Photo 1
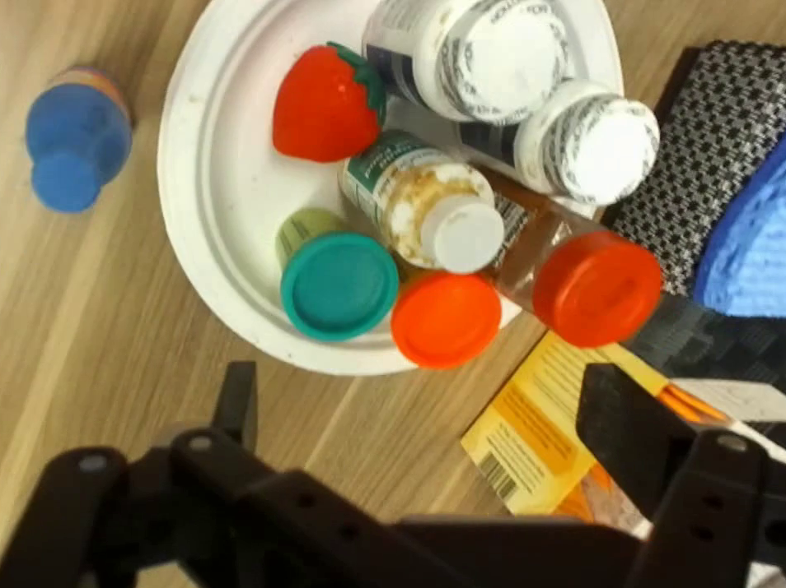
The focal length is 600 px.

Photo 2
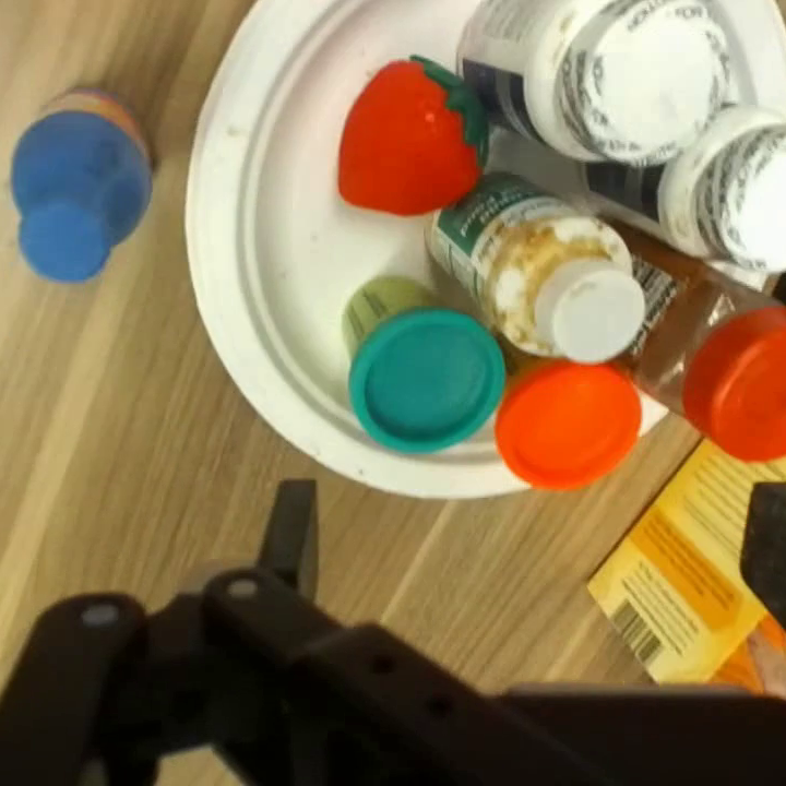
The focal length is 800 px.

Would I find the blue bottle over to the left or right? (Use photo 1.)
left

